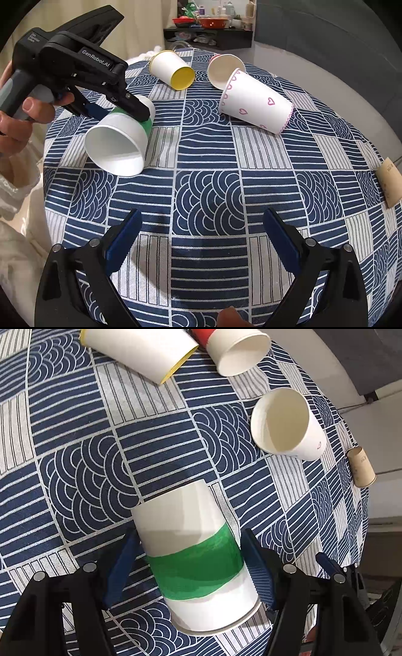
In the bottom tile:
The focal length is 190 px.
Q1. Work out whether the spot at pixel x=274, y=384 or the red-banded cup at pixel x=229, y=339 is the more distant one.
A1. spot at pixel x=274, y=384

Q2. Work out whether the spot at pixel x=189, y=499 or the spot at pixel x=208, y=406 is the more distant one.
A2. spot at pixel x=208, y=406

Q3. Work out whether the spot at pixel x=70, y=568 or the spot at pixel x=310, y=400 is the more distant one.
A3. spot at pixel x=310, y=400

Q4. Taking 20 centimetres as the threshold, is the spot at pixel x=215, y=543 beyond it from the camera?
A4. no

